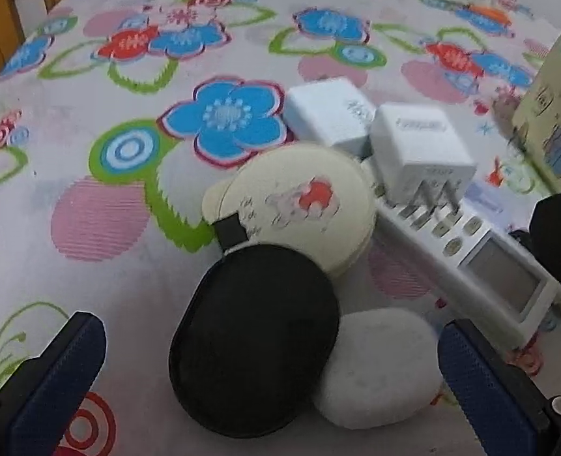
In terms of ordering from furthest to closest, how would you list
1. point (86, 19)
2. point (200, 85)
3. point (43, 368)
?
1. point (86, 19)
2. point (200, 85)
3. point (43, 368)

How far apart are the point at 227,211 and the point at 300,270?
0.06 meters

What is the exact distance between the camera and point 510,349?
15.3 centimetres

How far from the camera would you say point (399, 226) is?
176 mm

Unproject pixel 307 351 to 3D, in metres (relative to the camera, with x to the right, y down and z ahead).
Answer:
(0.009, 0.042, 0.132)

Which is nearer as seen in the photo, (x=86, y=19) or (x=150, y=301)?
(x=150, y=301)

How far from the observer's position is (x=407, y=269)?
0.18 metres

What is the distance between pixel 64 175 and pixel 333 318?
0.17 m

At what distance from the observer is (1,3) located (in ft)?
1.52

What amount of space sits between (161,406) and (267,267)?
69 mm

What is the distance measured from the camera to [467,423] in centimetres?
13.9

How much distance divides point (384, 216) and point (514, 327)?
7.9 centimetres

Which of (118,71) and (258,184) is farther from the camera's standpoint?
(118,71)

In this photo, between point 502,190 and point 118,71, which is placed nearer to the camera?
point 502,190

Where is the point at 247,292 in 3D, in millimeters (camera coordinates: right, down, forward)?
(-12, 23, 139)

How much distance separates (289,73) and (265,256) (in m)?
0.19

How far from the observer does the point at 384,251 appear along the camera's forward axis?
0.19 metres

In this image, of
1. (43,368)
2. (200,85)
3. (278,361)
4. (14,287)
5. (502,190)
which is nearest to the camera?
(43,368)

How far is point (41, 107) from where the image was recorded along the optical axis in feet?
0.81

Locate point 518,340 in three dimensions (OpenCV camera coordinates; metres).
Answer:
(0.101, 0.049, 0.145)

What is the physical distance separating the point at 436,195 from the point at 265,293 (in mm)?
95

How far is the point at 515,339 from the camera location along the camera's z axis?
0.14 m

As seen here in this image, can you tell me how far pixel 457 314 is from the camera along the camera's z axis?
0.17m
